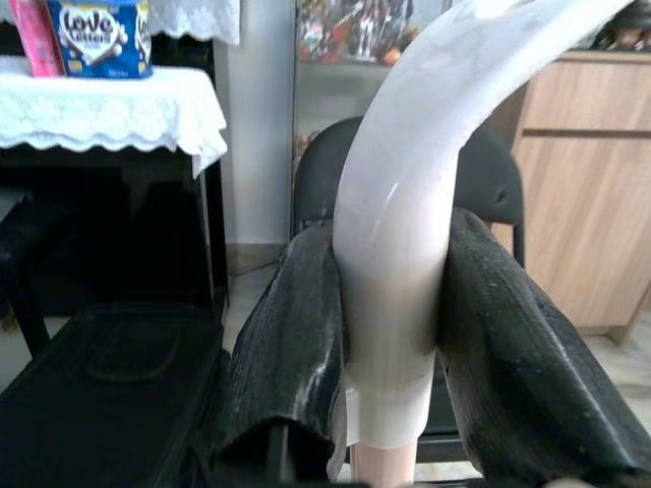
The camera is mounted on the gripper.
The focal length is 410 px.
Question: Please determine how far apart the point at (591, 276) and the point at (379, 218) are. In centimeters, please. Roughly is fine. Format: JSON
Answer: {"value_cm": 136}

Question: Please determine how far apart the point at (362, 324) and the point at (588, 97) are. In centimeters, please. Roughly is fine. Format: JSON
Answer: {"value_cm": 109}

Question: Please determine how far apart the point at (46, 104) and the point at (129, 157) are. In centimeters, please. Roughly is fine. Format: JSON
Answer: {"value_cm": 16}

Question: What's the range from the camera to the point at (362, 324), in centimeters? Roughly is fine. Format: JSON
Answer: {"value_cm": 8}

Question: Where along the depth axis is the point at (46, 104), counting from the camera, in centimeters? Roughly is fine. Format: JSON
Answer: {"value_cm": 74}

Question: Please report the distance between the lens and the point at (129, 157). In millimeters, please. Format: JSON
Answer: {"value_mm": 783}

